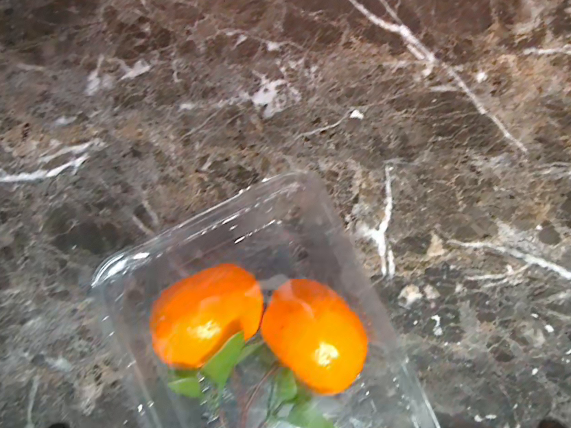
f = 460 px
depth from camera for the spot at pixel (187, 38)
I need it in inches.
12.6
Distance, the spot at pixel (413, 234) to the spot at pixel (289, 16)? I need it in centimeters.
17.1
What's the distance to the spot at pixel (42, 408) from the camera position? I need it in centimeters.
28.6
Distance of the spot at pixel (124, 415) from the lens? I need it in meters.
0.289
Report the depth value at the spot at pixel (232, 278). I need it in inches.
9.9
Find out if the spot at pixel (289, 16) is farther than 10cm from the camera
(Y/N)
Y
